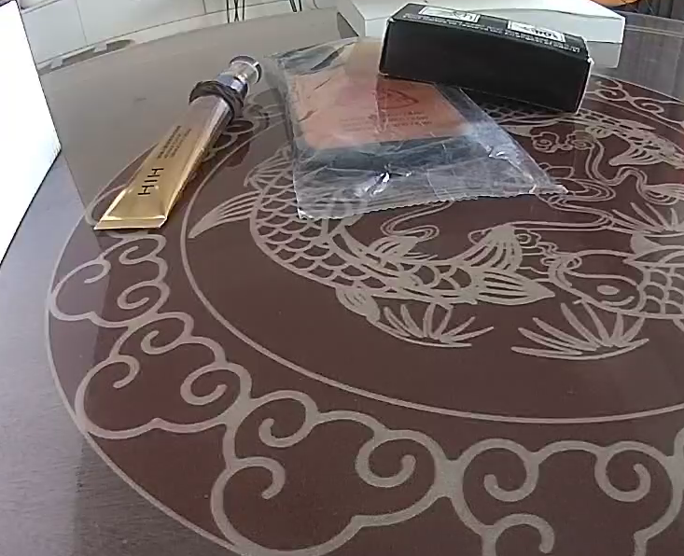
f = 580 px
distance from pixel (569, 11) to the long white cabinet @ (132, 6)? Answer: 2.611 m
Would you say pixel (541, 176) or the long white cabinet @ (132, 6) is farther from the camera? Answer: the long white cabinet @ (132, 6)
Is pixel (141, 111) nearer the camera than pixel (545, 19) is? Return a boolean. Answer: true
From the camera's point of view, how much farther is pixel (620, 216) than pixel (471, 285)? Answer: 0.027 m
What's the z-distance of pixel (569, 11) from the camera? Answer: 0.388 m
